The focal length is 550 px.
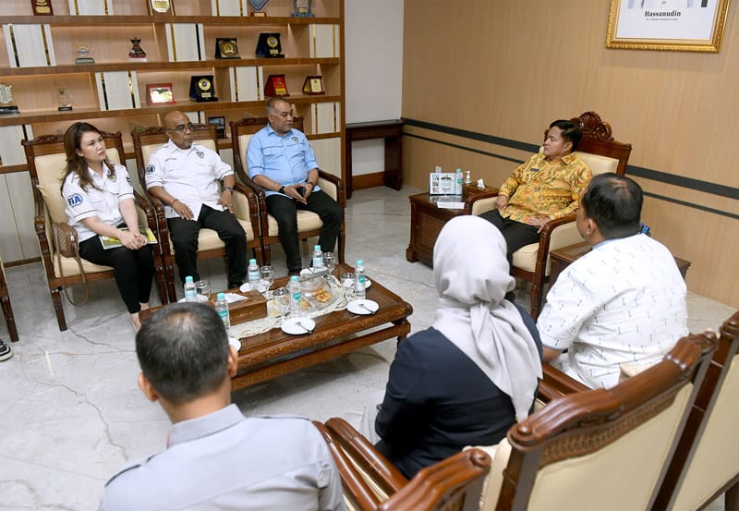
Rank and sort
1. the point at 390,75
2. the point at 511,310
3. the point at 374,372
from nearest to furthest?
1. the point at 511,310
2. the point at 374,372
3. the point at 390,75

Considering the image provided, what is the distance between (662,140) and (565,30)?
1.16 metres

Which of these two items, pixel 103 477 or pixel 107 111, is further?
pixel 107 111

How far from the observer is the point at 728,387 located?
1.41 metres

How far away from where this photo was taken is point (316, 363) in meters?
2.64

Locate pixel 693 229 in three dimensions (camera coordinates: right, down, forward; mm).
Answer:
(2135, -171, 3619)

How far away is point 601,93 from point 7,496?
13.7 ft

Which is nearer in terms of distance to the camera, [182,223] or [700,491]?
[700,491]

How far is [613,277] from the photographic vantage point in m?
1.70

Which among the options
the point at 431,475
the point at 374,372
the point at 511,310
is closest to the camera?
the point at 431,475

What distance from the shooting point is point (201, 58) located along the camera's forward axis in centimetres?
428

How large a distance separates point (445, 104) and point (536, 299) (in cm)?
277

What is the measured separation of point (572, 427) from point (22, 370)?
282cm

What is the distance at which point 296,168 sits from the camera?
400 centimetres

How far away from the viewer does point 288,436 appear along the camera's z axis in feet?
3.30

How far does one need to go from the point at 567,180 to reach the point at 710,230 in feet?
3.31

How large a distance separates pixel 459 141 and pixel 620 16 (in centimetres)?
189

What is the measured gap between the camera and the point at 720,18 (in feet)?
10.6

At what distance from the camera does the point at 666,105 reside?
3617mm

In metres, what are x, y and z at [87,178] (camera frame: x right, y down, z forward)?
(-1.61, -0.44, 3.13)

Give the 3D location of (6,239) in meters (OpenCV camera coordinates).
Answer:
(-2.63, -0.11, 3.97)

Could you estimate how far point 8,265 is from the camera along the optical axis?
159 inches

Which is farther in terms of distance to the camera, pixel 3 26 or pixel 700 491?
pixel 3 26
